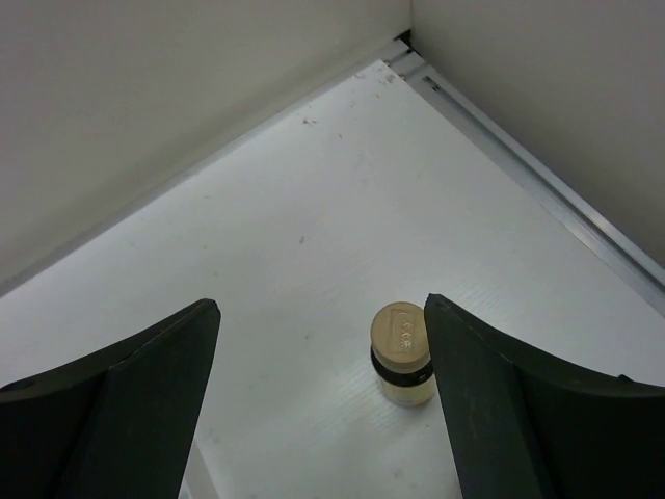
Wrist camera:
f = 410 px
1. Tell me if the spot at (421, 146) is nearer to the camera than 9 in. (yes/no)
no
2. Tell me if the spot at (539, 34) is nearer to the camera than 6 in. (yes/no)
no
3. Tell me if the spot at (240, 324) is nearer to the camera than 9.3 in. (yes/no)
no
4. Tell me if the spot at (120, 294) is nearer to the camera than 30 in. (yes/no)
yes
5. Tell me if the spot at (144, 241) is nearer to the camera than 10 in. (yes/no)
no
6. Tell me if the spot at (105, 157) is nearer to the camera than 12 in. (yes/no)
no
